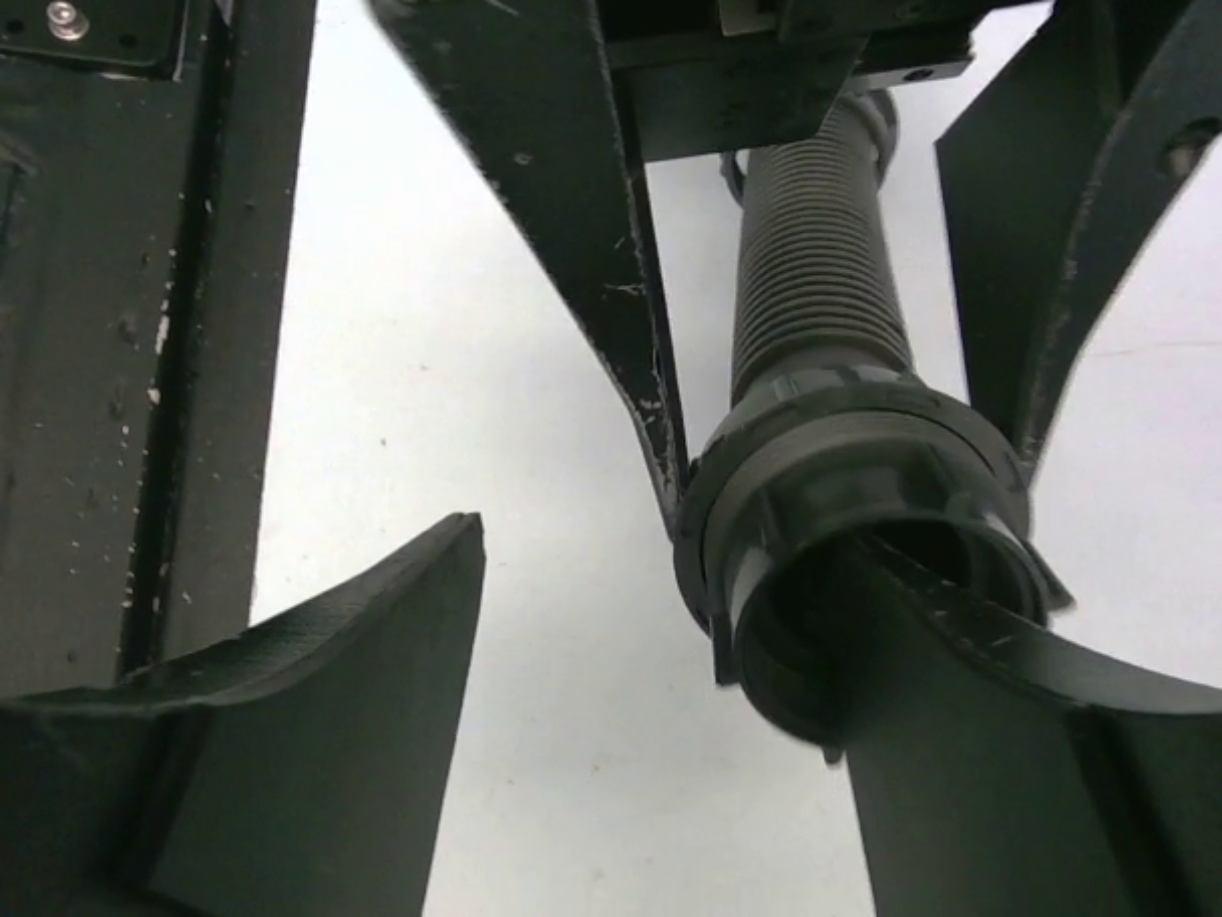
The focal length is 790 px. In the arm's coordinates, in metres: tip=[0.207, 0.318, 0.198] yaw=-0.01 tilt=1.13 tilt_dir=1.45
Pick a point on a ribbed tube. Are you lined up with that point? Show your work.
Ribbed tube: at (815, 278)
Where the gripper would land if lowered straight down: (552, 579)
Gap right in the picture ≈ 0.043 m
Gap up in the picture ≈ 0.060 m
Picture right, in the arm's axes = (cos(yaw), sin(yaw)) = (cos(-0.01), sin(-0.01)) = (1.000, -0.010)
Picture up, in the arm's axes = (-sin(yaw), cos(yaw)) = (0.010, 1.000)
Move = gap right × picture right + gap up × picture up = 0.043 × (1.000, -0.010) + 0.060 × (0.010, 1.000) = (0.044, 0.060) m
New position = tip + move = (0.207, 0.318) + (0.044, 0.060) = (0.251, 0.378) m
Length of the move = √(0.044² + 0.060²) = 0.074 m
Lined up (within 0.02 m)? 0.074 ≥ 0.02, so no
